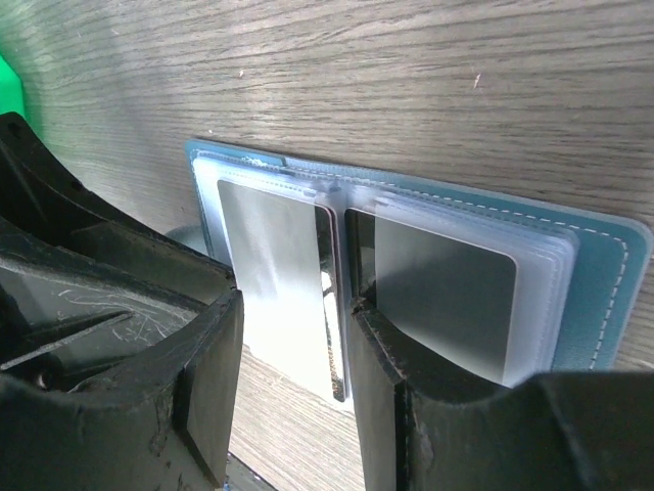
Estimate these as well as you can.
I want to know how far the holder at pixel (606, 297) is from the camera.
0.099 m.
The holder at pixel (606, 297) is on the left or the right of the end effector?
Right.
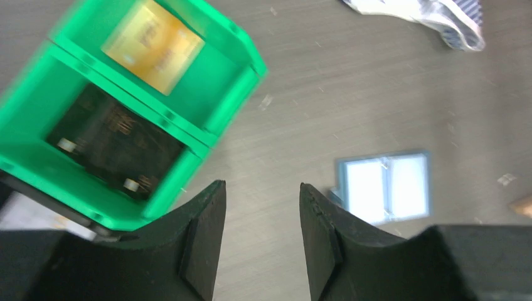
I want to know how far the dark card at pixel (116, 141) is from the camera.
0.321 m.
The dark card at pixel (116, 141) is on the left or the right of the end effector?
Left.
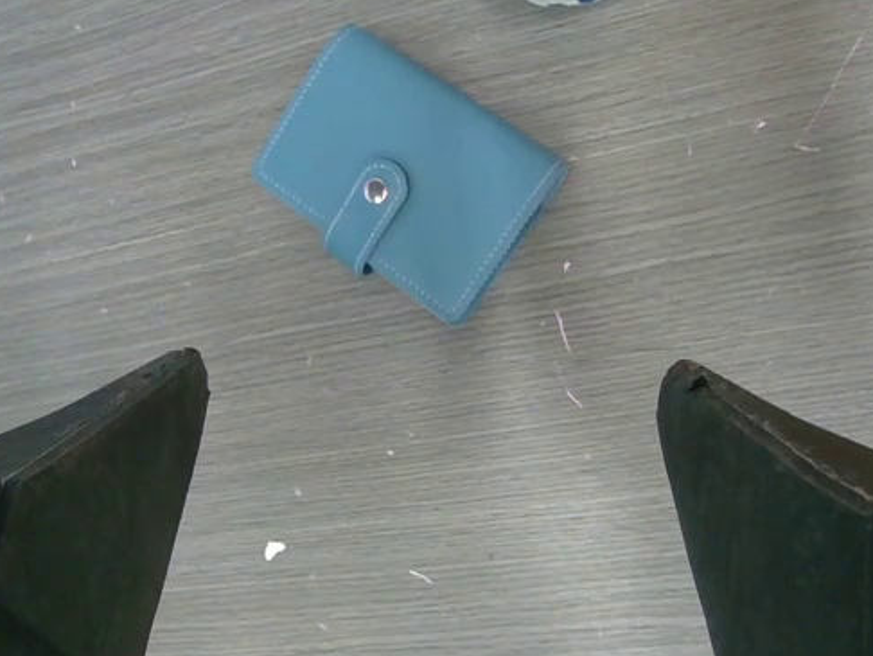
I want to know how far the small slate-blue soft card holder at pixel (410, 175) is from the camera.
0.291 m.
